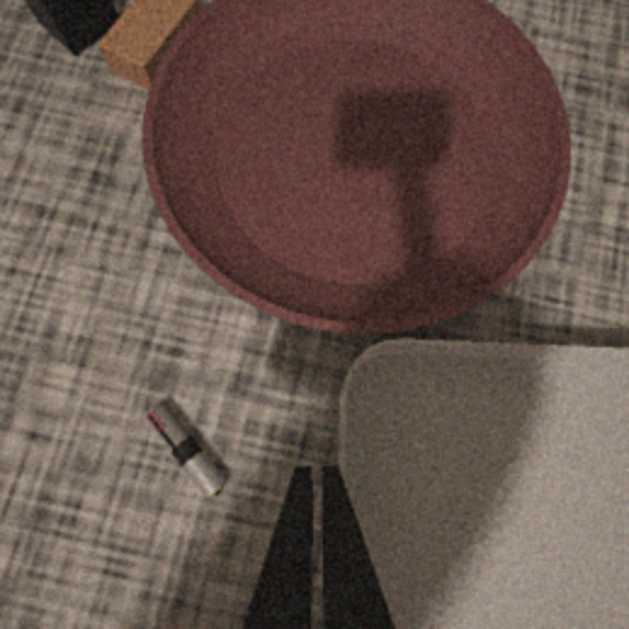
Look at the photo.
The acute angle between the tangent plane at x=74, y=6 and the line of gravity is 0°.
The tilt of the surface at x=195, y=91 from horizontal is 38°.
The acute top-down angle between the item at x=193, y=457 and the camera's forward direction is 40°.
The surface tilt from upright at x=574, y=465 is 90°.
